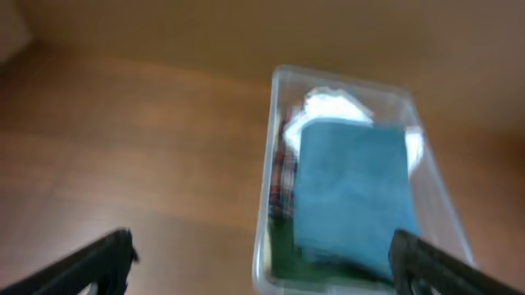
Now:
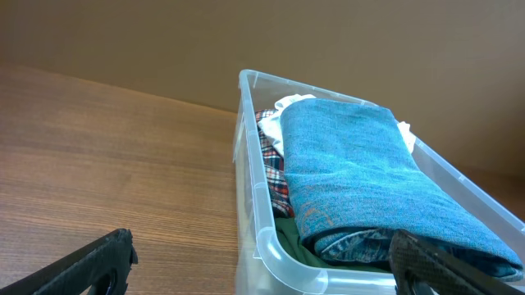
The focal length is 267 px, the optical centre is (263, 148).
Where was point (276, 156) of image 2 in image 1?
[296, 161]
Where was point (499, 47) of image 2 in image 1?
out of view
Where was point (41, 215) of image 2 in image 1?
[143, 201]
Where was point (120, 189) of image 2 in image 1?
[186, 179]
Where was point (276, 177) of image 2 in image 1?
[291, 183]
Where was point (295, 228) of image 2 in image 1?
[293, 234]
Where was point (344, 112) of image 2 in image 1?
[355, 133]
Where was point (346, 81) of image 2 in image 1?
[388, 60]
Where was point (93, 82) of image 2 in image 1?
[159, 66]
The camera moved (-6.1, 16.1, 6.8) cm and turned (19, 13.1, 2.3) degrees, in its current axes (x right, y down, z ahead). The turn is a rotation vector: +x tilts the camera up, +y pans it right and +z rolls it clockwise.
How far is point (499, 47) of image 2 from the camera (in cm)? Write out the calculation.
In image 1: out of view, so can't triangulate
Estimated depth ≈ 59.9 cm
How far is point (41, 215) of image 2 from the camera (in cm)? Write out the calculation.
In image 1: (143, 201)
Lens distortion: small
Corrected for the turn = (143, 201) rotated by (-19, -13.1, -2.3) degrees = (37, 331)
Disparity in y = 331 - 215 = 116 px
Pixels from centre = 331 - 148 = 183 px
Depth = (focal length * move down - pixels from centre * move ahead) / disparity = (267 * 16.1 - 183 * 6.8) / 116 = (4298.7 - 1244.4) / 116 = 3054.3 / 116 = 26.3 cm
